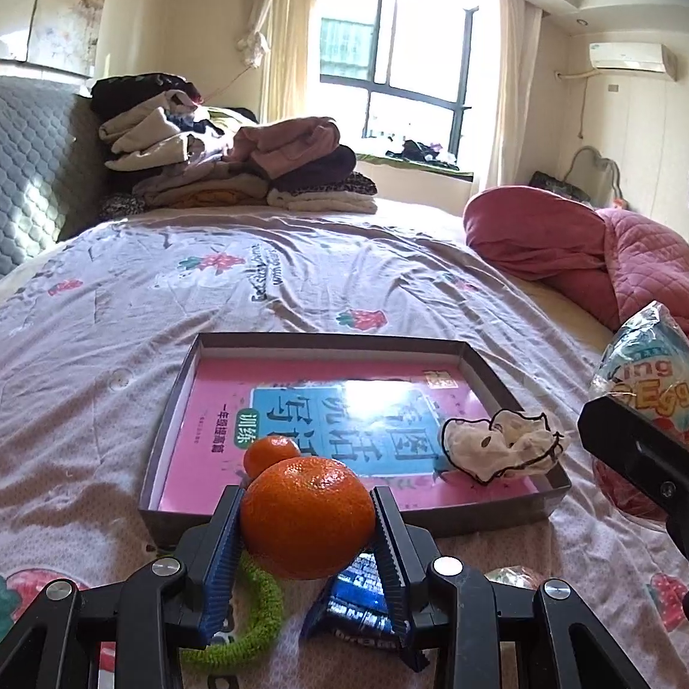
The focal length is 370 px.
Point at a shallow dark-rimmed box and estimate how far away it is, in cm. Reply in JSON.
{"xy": [201, 442], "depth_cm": 28.4}
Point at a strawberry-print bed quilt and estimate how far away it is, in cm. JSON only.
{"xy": [1, 482], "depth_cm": 21.5}
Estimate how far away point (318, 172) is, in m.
1.06
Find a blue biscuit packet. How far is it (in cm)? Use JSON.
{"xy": [348, 609], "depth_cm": 16.2}
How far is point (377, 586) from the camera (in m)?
0.17
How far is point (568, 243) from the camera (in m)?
0.67
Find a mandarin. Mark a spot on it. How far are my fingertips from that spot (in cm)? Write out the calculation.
Where the fingertips would meet: pixel (310, 496), depth ~ 13.1 cm
Mandarin: pixel (308, 517), depth ~ 9.6 cm
Ahead = object depth - fingertip depth = 9.6 - 13.1 = -3.5 cm
Right of the fingertips ~ 0.0 cm
Down from the fingertips ~ -0.3 cm
Total distance = sqrt(ahead**2 + right**2 + down**2) = sqrt((-3.5)**2 + 0.0**2 + (-0.3)**2) = 3.5 cm
